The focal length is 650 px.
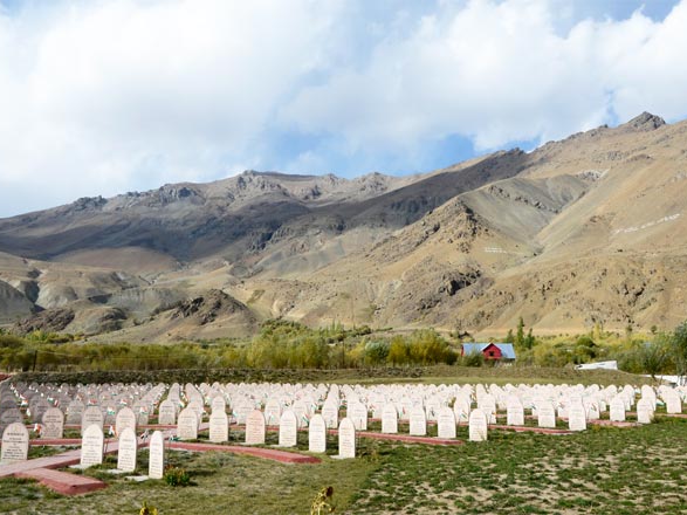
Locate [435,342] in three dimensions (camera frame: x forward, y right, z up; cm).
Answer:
(7757, 1102, -1014)

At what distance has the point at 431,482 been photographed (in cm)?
1290

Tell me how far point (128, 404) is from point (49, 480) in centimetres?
1266

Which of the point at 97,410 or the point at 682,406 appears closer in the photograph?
the point at 97,410

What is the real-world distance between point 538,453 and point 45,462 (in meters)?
11.6

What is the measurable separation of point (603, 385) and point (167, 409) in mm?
29865

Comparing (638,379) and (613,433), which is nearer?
(613,433)

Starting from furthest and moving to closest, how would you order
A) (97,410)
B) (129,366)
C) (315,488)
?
(129,366) > (97,410) > (315,488)

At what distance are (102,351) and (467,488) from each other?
217 feet

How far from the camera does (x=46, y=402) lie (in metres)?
23.6

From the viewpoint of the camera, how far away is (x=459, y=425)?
2231 centimetres

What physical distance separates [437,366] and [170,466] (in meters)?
51.5

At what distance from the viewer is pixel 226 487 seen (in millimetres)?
12629

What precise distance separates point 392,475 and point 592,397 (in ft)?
54.0

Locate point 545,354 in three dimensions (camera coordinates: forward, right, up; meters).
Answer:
(79.35, 24.65, -11.78)

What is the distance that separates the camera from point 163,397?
33141 mm

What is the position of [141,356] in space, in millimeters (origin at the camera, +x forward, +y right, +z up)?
(68935, -21581, -10561)

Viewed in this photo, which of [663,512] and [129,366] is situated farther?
[129,366]

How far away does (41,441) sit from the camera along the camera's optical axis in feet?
57.1

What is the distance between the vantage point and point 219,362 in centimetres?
6984

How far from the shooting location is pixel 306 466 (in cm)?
1505

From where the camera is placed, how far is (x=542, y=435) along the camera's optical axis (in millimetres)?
19727

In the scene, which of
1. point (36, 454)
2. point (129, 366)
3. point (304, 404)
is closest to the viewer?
point (36, 454)
